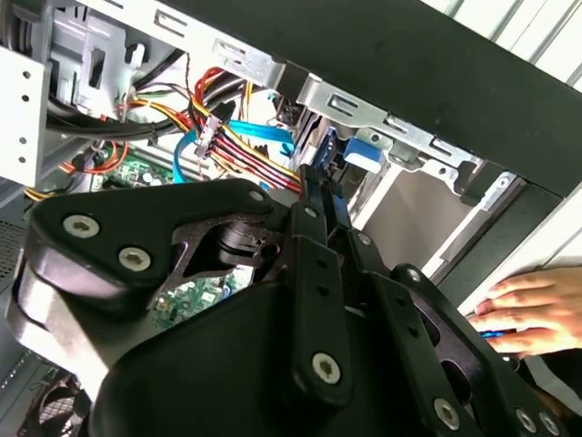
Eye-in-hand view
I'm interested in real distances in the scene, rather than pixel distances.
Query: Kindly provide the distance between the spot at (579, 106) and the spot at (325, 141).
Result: 9.9 cm
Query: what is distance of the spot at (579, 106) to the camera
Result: 13.3 cm
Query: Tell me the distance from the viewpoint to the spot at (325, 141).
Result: 17.1 cm
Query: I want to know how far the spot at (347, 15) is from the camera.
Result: 12.0 cm
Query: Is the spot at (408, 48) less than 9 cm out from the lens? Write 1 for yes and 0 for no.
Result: 0
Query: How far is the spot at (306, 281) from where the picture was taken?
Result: 8.4 cm
